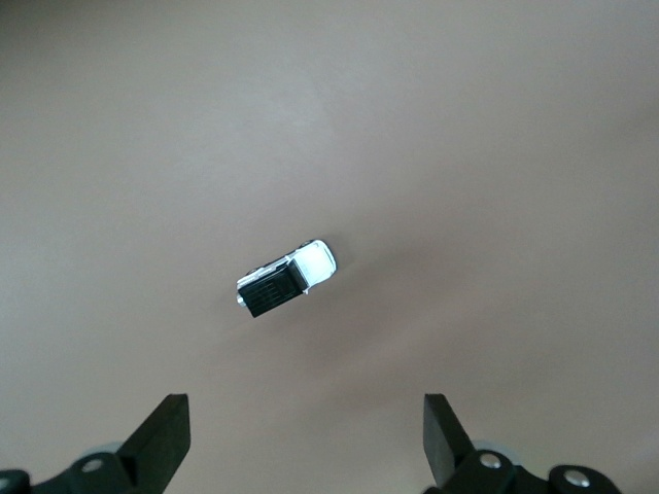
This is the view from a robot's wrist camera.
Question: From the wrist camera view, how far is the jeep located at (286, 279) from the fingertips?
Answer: 332 millimetres.

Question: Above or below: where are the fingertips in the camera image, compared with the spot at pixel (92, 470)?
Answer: Above.

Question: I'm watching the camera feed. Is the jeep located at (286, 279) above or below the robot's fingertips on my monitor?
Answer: Above.

